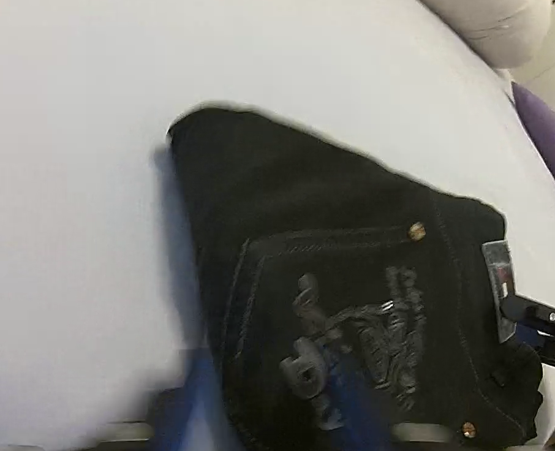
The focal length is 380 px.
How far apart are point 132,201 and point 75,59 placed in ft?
0.39

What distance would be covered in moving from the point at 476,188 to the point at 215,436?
40.8cm

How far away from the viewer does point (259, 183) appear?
0.19 metres

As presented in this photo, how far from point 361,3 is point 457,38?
0.46 m

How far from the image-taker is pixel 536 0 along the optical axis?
23.80 inches

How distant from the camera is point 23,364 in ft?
0.42

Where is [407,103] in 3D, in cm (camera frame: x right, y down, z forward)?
(15.3, -14.7, 42.0)

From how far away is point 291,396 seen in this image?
0.478 feet

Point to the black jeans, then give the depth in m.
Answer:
[343, 261], 0.193 m

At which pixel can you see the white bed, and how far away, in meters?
(7, 163), 0.160 meters

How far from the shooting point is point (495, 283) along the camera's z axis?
0.839 ft

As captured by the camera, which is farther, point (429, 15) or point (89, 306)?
point (429, 15)

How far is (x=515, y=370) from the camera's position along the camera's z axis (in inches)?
9.32

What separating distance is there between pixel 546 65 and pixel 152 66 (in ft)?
8.71

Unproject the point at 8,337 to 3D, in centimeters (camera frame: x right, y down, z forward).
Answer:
(-11.5, 4.4, 12.8)

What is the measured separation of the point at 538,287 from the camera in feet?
1.38

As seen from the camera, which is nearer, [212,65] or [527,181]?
[212,65]

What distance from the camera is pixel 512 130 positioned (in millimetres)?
700

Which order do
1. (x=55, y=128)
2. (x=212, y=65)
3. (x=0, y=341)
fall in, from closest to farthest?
(x=0, y=341)
(x=55, y=128)
(x=212, y=65)
